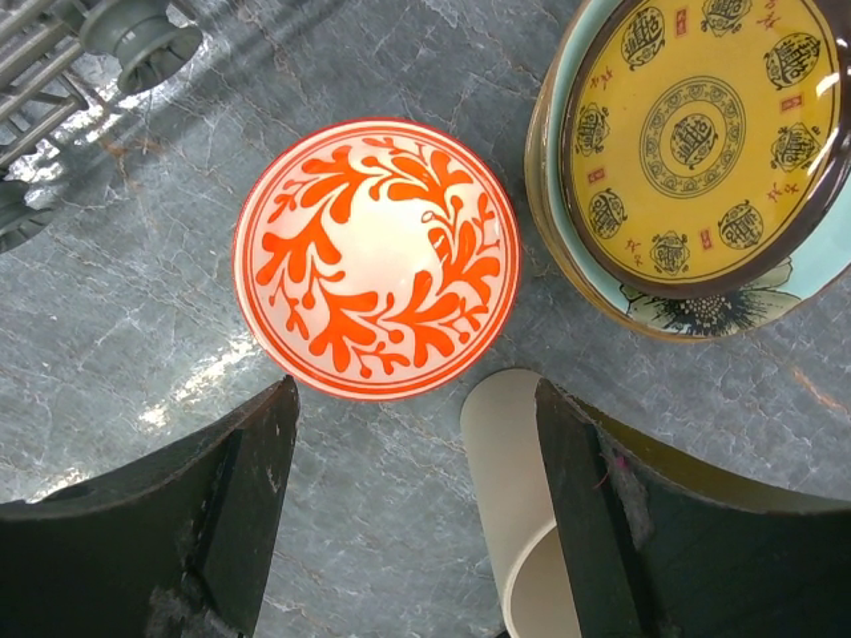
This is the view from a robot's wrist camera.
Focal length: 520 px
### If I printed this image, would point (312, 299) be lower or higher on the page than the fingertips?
Higher

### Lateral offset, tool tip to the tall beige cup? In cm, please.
Right by 3.9cm

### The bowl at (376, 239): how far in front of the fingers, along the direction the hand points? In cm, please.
Around 10.9cm

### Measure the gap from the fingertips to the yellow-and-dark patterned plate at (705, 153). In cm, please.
Around 19.7cm

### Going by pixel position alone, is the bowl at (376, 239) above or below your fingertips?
Above

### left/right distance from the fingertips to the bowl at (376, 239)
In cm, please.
Left by 1.9cm

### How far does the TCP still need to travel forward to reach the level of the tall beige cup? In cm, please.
Around 5.0cm

